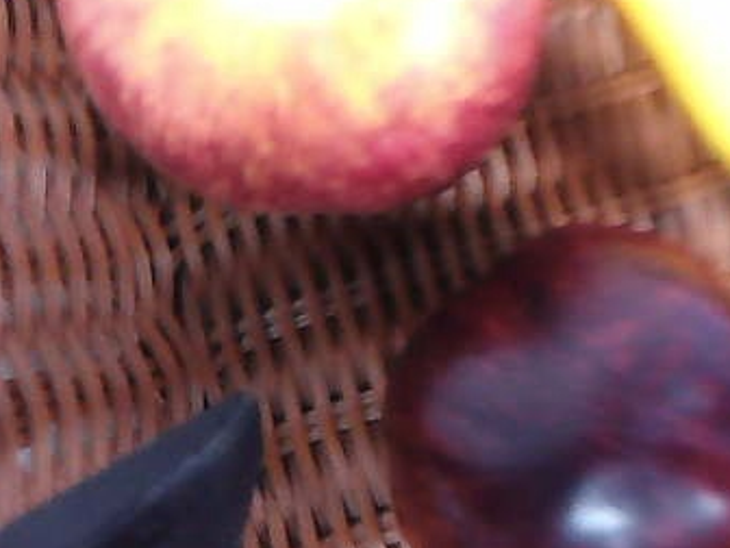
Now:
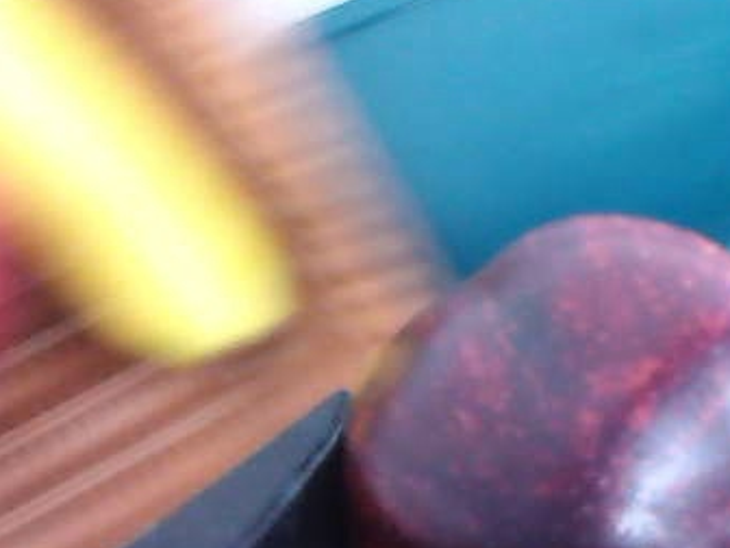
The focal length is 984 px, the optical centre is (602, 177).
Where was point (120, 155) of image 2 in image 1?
out of view
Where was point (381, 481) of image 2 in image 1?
moved
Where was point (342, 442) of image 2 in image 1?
on the gripper
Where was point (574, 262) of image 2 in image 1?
moved
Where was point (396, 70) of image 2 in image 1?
out of view
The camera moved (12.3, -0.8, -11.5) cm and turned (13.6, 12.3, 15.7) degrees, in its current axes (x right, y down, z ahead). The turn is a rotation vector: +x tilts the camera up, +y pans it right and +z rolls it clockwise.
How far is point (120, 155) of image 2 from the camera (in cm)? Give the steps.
In image 1: out of view, so can't triangulate
Depth ≈ 29.2 cm
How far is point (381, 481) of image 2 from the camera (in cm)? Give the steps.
In image 1: it moved, so can't triangulate
Depth ≈ 9.8 cm
